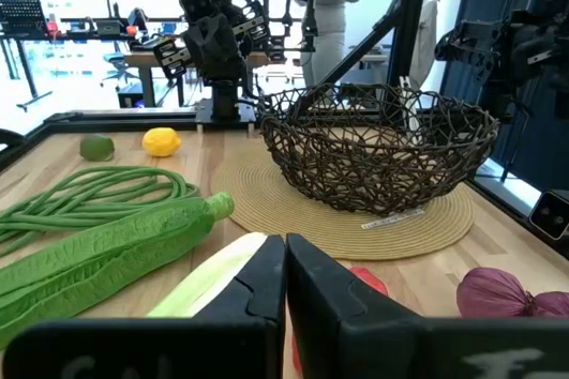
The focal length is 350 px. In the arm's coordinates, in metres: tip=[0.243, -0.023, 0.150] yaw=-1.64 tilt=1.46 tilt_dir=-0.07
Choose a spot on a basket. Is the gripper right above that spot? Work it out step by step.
Basket: pixel (353, 169)
Spot straight below the gripper: below the image
Error right in the image ≈ 0.105 m
Error up in the image ≈ 0.275 m
Image right, in the arm's axes = (cos(yaw), sin(yaw)) = (cos(-1.64), sin(-1.64)) = (-0.069, -0.998)
Image up, in the arm's axes = (-sin(yaw), cos(yaw)) = (0.998, -0.069)
Move = error right × image right + error up × image up = 0.105 × (-0.069, -0.998) + 0.275 × (0.998, -0.069) = (0.267, -0.124) m
New position = tip + move = (0.243, -0.023) + (0.267, -0.124) = (0.510, -0.147) m
Distance to move = √(0.267² + (-0.124)²) = 0.294 m
Lined up (within 0.02 m)? 0.294 ≥ 0.02, so no
